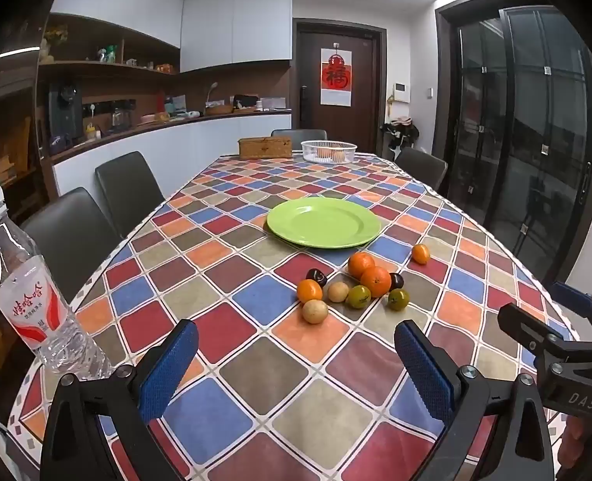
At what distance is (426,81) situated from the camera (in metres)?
1.641

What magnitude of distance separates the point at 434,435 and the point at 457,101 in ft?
7.496

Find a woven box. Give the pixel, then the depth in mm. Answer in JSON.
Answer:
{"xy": [264, 147], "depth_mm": 1075}

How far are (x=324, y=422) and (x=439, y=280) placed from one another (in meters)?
0.280

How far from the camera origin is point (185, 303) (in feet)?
0.948

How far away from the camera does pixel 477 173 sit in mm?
1404

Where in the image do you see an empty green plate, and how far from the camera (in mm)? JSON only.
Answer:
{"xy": [323, 222], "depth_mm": 484}

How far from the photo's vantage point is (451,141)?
64.96 inches

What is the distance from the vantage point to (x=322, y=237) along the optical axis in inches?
16.99

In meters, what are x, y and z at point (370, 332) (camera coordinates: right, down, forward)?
(0.086, 0.105, 0.252)

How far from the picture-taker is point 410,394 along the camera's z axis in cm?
17.7

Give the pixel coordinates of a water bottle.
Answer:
[31, 296]

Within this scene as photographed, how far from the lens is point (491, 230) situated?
125.3cm

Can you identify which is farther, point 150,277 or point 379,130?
point 379,130

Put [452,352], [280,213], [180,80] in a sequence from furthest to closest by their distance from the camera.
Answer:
[180,80], [280,213], [452,352]

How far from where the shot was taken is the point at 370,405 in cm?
17.4

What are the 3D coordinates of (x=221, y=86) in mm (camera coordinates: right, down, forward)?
(-735, -1547, 1942)

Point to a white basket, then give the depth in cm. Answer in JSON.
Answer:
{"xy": [329, 150], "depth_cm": 95.6}

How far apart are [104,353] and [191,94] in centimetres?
254.0

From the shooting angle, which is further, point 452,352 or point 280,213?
point 280,213

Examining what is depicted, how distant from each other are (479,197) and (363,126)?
4.947ft
